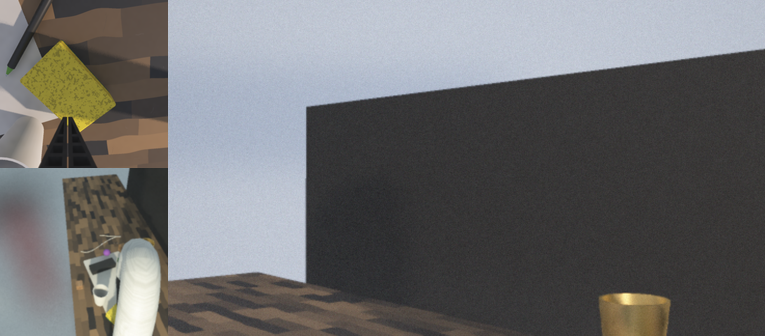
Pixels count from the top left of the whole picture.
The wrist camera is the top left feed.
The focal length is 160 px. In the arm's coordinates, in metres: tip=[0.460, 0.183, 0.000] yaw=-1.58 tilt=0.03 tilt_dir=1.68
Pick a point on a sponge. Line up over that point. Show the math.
Sponge: pixel (68, 87)
Where the gripper would land: (68, 100)
Offset right in the picture ~ 0.000 m
Offset up in the picture ~ 0.017 m
Picture right, in the arm's axes = (cos(yaw), sin(yaw)) = (cos(-1.58), sin(-1.58)) = (-0.009, -1.000)
Picture up, in the arm's axes = (-sin(yaw), cos(yaw)) = (1.000, -0.009)
Move = offset right * picture right + offset up * picture up = 0.000 * (-0.009, -1.000) + 0.017 * (1.000, -0.009) = (0.017, 0.000) m
Target = tip + move = (0.460, 0.183) + (0.017, 0.000) = (0.477, 0.183) m
Distance to move = sqrt(0.017**2 + 0.000**2) = 0.017 m
Lined up to begin with (within 0.02 m)? 0.017 < 0.02, so yes
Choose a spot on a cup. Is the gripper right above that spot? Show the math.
Cup: pixel (15, 149)
Where the gripper would land: (68, 100)
Offset right in the picture ~ -0.055 m
Offset up in the picture ~ -0.039 m
Picture right, in the arm's axes = (cos(yaw), sin(yaw)) = (cos(-1.58), sin(-1.58)) = (-0.009, -1.000)
Picture up, in the arm's axes = (-sin(yaw), cos(yaw)) = (1.000, -0.009)
Move = offset right * picture right + offset up * picture up = -0.055 * (-0.009, -1.000) + (-0.039) * (1.000, -0.009) = (-0.039, 0.055) m
Target = tip + move = (0.460, 0.183) + (-0.039, 0.055) = (0.421, 0.238) m
Distance to move = sqrt((-0.039)**2 + 0.055**2) = 0.067 m
Lined up (within 0.02 m)? 0.067 >= 0.02, so no
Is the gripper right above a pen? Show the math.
Pen: pixel (28, 34)
Where the gripper would land: (68, 100)
Offset right in the picture ~ -0.049 m
Offset up in the picture ~ 0.073 m
Picture right, in the arm's axes = (cos(yaw), sin(yaw)) = (cos(-1.58), sin(-1.58)) = (-0.009, -1.000)
Picture up, in the arm's axes = (-sin(yaw), cos(yaw)) = (1.000, -0.009)
Move = offset right * picture right + offset up * picture up = -0.049 * (-0.009, -1.000) + 0.073 * (1.000, -0.009) = (0.073, 0.048) m
Target = tip + move = (0.460, 0.183) + (0.073, 0.048) = (0.533, 0.231) m
Distance to move = sqrt(0.073**2 + 0.048**2) = 0.087 m
Lined up (within 0.02 m)? 0.087 >= 0.02, so no
